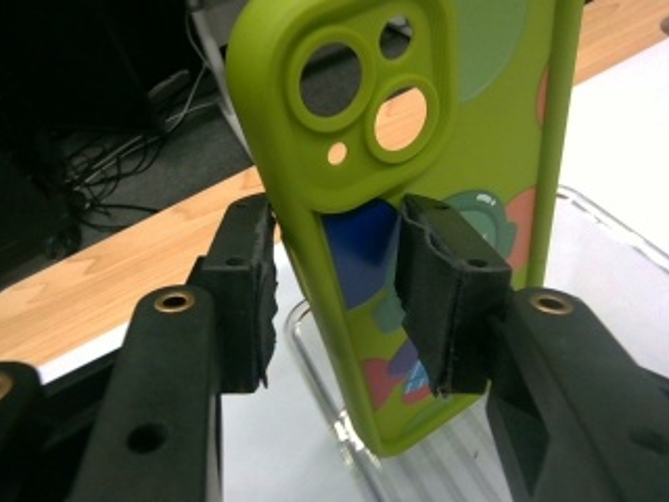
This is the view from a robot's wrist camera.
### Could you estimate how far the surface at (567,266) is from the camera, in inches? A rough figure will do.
8 inches.

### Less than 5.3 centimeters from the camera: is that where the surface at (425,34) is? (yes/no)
No.

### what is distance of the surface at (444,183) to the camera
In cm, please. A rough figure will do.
10 centimeters.

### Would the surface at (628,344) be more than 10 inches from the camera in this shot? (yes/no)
No.

